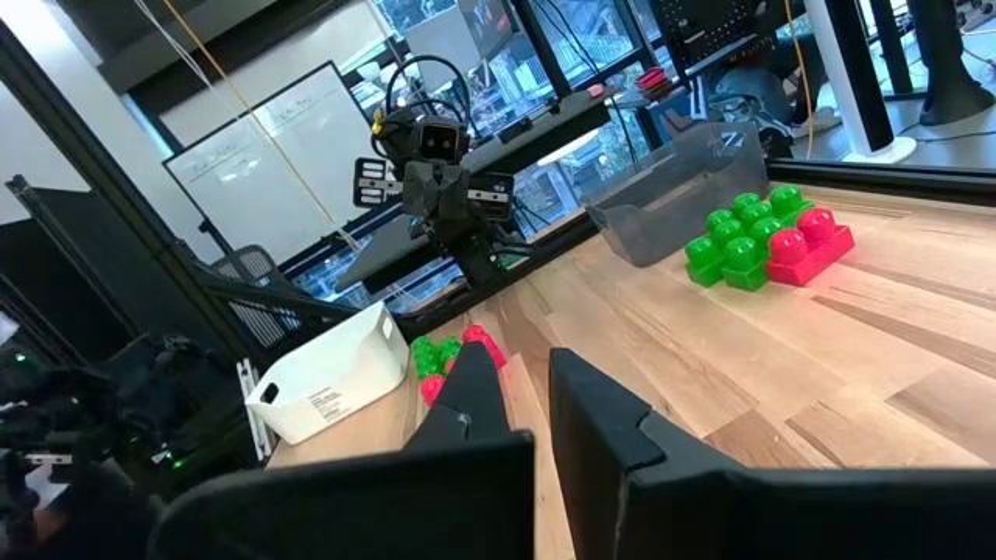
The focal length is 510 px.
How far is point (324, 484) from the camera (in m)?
0.041
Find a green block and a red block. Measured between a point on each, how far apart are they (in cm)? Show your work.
Green block: at (744, 274), depth ≈ 42.7 cm
Red block: at (806, 248), depth ≈ 40.2 cm
Gap across the image ≈ 4.4 cm
Depth gap = 42.7 − 40.2 = 2.5 cm
Distance = √(gap across the image² + depth gap²) = √(4.4² + 2.5²) = 5.1 cm
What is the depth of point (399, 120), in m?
0.627
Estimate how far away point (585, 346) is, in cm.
49.5
